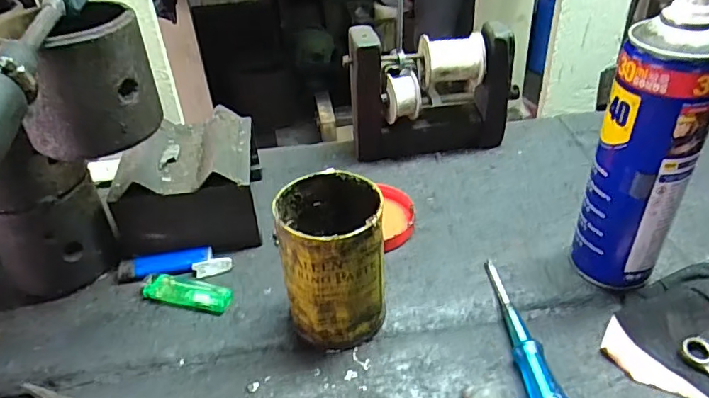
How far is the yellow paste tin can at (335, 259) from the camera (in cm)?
39.6
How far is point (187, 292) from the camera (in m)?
0.44
